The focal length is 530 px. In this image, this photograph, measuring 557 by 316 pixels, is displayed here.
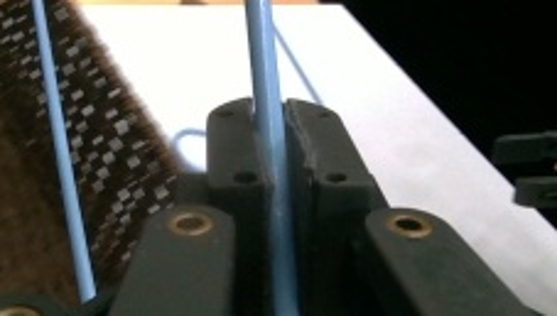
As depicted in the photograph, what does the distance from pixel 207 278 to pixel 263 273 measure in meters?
0.027

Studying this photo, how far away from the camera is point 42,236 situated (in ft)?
0.982

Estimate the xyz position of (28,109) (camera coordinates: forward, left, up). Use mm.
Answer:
(311, 150, 30)

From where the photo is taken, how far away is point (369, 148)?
1.845 ft

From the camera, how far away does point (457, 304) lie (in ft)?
0.209

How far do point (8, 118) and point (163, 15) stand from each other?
235 mm

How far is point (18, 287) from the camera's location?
271mm

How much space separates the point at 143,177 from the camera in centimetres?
24.4

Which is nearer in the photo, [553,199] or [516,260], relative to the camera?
[553,199]

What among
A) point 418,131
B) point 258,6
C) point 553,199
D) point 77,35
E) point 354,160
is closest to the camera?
point 354,160

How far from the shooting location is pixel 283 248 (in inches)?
3.79

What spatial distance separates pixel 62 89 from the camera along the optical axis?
28.0 centimetres

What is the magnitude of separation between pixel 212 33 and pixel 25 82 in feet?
0.894

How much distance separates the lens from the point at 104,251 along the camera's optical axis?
285mm

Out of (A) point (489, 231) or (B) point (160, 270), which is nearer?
(B) point (160, 270)

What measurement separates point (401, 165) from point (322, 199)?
1.643 ft

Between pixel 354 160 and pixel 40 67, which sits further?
pixel 40 67

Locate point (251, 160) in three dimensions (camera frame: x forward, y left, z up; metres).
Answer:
(0.098, 0.005, -0.001)

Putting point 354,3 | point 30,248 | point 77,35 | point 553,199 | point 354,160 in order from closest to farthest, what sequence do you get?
point 354,160
point 77,35
point 30,248
point 553,199
point 354,3

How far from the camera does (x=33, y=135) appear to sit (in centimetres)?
31.6

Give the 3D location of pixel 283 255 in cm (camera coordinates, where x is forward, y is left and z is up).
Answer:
(9.6, -0.1, -1.8)

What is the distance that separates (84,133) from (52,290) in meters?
0.089
